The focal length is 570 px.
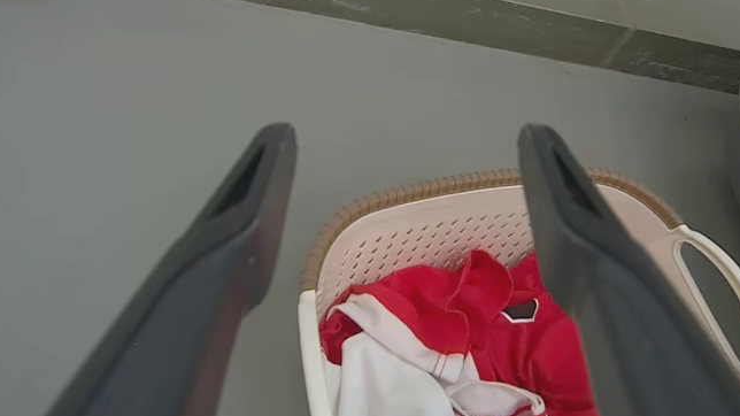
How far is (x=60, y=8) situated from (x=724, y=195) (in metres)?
0.738

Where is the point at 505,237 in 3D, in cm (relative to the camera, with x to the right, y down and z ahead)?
(10.7, 2.2, 45.4)

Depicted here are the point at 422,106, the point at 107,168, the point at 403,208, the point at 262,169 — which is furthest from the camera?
the point at 422,106

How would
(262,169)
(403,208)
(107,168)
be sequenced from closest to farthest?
(262,169), (403,208), (107,168)

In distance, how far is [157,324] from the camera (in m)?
0.070

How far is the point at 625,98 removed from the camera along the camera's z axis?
2.192ft

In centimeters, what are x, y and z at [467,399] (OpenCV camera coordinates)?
(6.4, 12.3, 38.8)

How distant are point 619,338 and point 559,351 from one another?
0.398 meters

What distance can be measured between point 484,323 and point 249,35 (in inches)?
14.61

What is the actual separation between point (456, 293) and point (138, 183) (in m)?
0.275

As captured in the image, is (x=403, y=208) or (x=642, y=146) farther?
(x=642, y=146)

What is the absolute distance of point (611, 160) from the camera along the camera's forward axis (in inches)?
24.06

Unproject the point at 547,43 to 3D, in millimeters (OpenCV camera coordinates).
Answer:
(213, -196, 646)

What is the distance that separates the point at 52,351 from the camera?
0.409m

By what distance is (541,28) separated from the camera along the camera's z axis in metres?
0.628

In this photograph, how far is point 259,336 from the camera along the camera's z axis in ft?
1.449

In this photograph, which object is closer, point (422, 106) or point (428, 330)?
point (428, 330)

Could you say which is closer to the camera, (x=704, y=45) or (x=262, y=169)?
(x=262, y=169)

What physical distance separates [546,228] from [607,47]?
0.652 meters

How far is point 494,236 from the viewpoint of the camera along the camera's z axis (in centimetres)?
45.0

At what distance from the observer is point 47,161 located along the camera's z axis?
468 millimetres

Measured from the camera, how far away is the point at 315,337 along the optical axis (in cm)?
30.3

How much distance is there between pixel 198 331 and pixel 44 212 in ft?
1.456
